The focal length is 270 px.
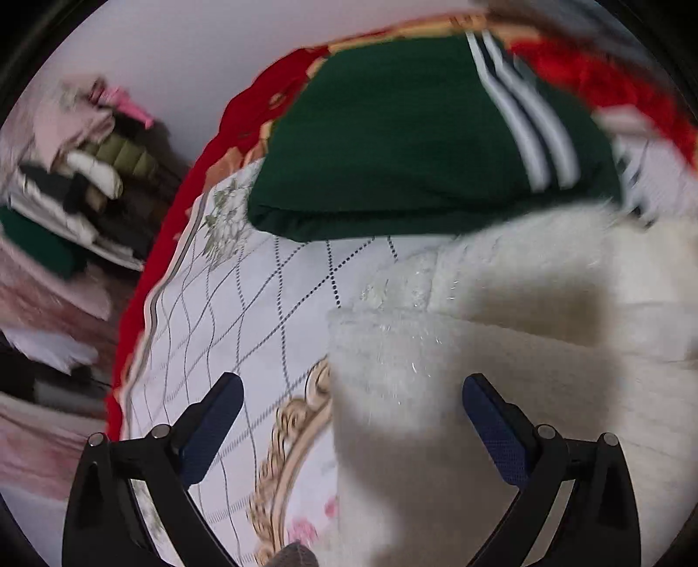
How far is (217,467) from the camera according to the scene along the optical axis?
8.26 inches

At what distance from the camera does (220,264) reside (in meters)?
0.318

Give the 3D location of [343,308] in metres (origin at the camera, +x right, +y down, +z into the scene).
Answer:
(-0.006, 0.011, 0.205)

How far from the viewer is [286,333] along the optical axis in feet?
0.761

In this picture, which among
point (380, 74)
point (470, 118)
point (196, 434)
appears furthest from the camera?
point (380, 74)

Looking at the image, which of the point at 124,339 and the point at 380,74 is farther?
the point at 124,339

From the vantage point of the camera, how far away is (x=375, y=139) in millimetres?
191

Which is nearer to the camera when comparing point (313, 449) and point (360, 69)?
point (313, 449)

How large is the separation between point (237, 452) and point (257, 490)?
4.3cm

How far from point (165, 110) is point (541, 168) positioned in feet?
5.064

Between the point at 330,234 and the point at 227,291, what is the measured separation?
0.482ft

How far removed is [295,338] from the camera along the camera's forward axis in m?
0.227

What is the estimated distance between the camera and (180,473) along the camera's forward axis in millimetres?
51

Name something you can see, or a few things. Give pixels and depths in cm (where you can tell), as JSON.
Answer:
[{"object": "patterned bedsheet", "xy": [244, 314], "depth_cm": 26.4}, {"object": "cream fuzzy garment", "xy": [502, 349]}]

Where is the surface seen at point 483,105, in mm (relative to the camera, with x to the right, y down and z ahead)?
(106, -152, 156)

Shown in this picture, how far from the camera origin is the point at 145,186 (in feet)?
4.065

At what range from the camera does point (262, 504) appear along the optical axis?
17.6 cm

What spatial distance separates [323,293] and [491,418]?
17.5 cm
